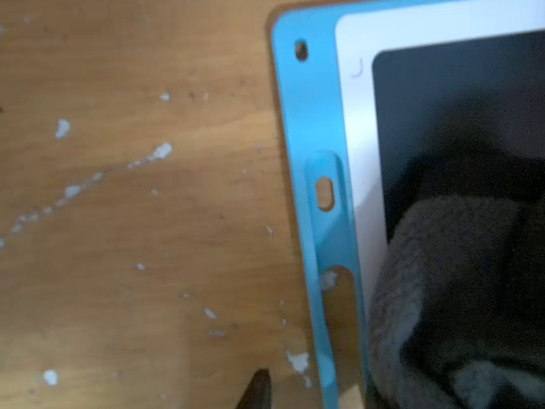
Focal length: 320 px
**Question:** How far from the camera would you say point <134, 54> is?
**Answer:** Approx. 8.4cm.

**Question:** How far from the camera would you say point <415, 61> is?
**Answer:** Approx. 7.9cm.

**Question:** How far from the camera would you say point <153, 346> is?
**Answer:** Approx. 9.8cm.

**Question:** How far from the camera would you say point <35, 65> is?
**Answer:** Approx. 8.6cm.

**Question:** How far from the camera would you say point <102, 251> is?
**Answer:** Approx. 9.4cm.

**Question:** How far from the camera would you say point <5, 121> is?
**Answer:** Approx. 8.9cm.

